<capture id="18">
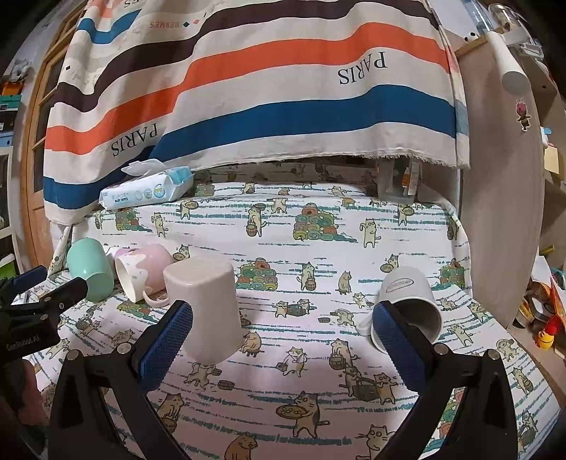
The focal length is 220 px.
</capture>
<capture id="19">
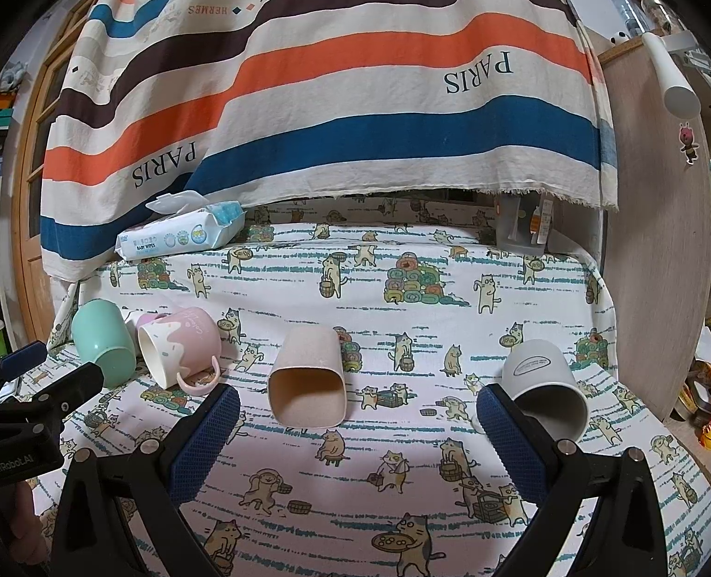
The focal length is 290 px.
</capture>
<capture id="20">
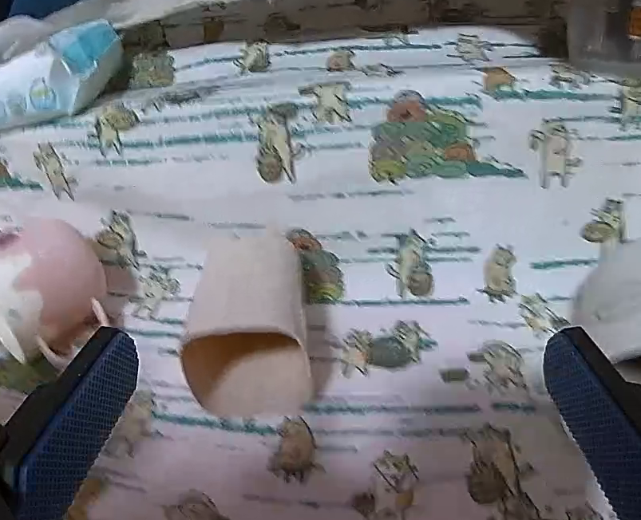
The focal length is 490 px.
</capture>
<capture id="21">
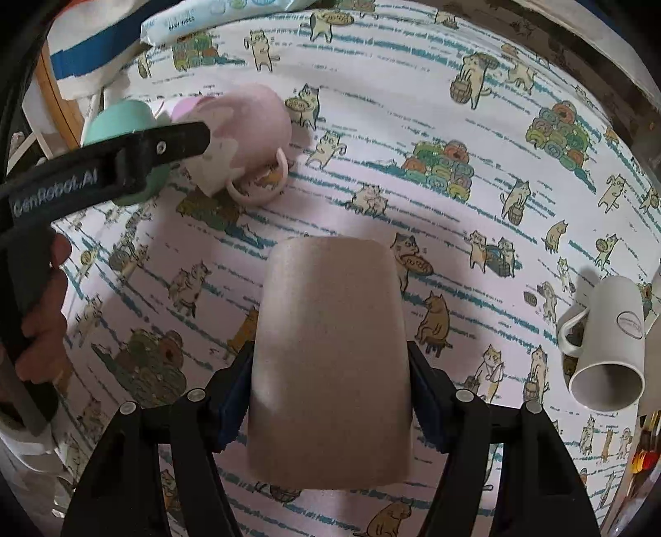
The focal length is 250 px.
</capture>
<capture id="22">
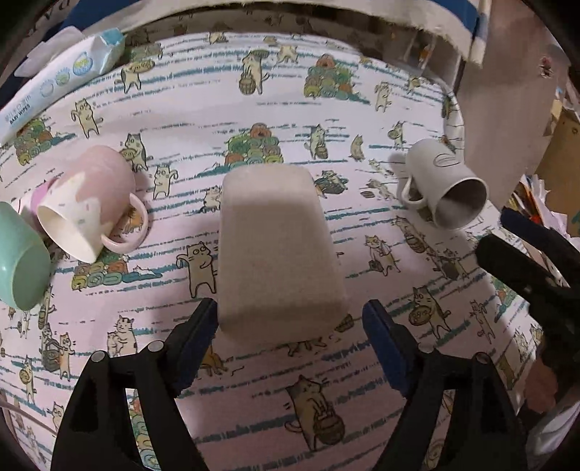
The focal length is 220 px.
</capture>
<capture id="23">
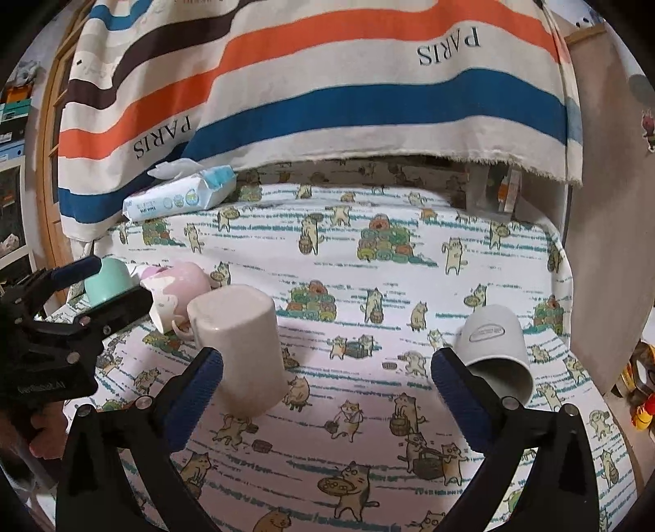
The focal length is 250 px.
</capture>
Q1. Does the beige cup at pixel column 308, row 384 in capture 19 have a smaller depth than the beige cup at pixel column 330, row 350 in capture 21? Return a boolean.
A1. false

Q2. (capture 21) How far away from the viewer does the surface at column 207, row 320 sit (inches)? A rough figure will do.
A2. 6

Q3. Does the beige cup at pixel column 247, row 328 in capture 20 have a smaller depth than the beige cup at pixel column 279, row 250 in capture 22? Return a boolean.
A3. false

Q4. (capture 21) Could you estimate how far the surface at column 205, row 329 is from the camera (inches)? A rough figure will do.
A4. 6

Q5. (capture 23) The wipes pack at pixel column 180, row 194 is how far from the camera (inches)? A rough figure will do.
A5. 13

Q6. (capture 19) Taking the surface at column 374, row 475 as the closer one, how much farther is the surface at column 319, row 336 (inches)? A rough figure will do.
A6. 4

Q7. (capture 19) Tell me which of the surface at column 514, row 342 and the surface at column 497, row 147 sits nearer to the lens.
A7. surface at column 497, row 147

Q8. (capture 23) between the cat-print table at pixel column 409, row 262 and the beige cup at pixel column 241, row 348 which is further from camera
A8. cat-print table

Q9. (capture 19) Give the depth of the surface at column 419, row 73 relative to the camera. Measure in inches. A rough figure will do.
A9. 12

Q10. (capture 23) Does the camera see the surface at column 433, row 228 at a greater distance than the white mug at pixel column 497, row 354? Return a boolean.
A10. true

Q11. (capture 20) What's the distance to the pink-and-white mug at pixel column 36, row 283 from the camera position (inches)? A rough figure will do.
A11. 12

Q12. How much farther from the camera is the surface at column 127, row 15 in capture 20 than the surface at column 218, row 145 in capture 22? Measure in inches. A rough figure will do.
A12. 6

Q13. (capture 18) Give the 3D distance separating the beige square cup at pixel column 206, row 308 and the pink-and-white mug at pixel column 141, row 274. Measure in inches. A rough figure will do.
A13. 7

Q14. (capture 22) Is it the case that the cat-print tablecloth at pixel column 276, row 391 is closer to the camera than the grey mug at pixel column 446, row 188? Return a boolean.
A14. true

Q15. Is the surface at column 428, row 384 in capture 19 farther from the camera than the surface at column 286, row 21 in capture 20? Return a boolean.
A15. false

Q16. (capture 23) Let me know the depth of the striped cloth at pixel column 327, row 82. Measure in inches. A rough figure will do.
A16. 11

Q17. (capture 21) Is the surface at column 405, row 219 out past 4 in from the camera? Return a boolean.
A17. true

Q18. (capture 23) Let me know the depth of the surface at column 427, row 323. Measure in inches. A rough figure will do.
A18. 13

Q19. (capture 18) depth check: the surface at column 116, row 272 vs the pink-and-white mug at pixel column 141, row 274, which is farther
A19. surface at column 116, row 272

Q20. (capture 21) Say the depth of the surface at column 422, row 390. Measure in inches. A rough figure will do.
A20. 3

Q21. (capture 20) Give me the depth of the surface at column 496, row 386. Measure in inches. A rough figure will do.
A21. 11

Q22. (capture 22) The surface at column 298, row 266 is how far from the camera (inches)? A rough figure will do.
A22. 4

